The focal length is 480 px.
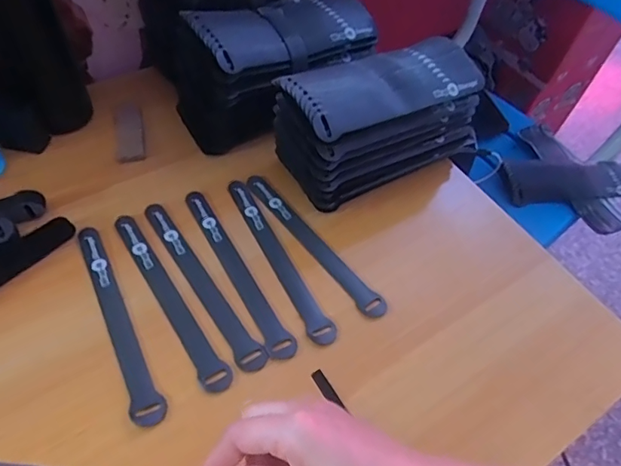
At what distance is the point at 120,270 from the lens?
0.451 m

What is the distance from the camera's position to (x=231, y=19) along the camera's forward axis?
523 millimetres

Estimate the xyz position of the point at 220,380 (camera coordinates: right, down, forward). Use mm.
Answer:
(-74, 121, 395)

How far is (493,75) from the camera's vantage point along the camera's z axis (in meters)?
1.369

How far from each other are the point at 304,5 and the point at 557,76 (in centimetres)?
90.0

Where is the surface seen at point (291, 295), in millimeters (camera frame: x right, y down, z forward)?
(-18, 58, 447)

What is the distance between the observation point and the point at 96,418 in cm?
36.7

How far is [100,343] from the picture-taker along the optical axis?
40.8 cm

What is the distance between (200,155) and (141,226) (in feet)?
0.393

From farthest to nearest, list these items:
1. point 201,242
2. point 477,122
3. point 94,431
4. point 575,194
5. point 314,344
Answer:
point 477,122 > point 575,194 > point 201,242 > point 314,344 > point 94,431

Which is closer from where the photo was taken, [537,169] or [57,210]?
[57,210]

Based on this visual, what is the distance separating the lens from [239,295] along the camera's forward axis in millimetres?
444

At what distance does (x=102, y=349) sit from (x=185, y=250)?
0.378 ft

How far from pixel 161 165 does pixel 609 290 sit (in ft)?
3.848

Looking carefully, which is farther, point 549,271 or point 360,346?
point 549,271

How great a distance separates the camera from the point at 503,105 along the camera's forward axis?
0.833m

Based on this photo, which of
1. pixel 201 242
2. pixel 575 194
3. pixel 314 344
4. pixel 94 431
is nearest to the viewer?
pixel 94 431

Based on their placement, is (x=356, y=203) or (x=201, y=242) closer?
(x=201, y=242)

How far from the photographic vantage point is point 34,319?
16.48 inches

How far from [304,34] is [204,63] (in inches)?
4.92

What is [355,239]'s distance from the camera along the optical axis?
499 mm

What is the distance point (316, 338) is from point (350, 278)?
0.239ft

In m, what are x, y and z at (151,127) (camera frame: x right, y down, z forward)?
(-0.191, -0.127, 0.578)
